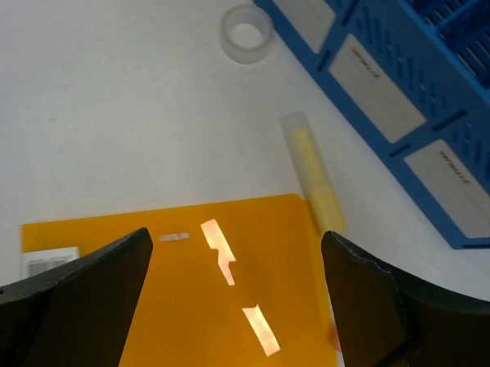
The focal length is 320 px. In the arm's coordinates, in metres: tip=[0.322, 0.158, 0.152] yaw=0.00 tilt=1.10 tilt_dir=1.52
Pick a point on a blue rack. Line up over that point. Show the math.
Blue rack: pixel (436, 58)
Where the gripper would land: (224, 252)
Error right in the image ≈ 0.122 m
Error up in the image ≈ 0.114 m
Image right, in the arm's axes = (cos(yaw), sin(yaw)) = (cos(0.00), sin(0.00)) = (1.000, 0.000)
Image up, in the arm's axes = (-sin(yaw), cos(yaw)) = (0.000, 1.000)
Move = error right · image right + error up · image up = 0.122 · (1.000, 0.000) + 0.114 · (0.000, 1.000) = (0.122, 0.114) m
Target = tip + move = (0.322, 0.158) + (0.122, 0.114) = (0.444, 0.272) m
Distance to move = √(0.122² + 0.114²) = 0.167 m
Lined up to begin with (within 0.02 m)? 0.167 ≥ 0.02, so no
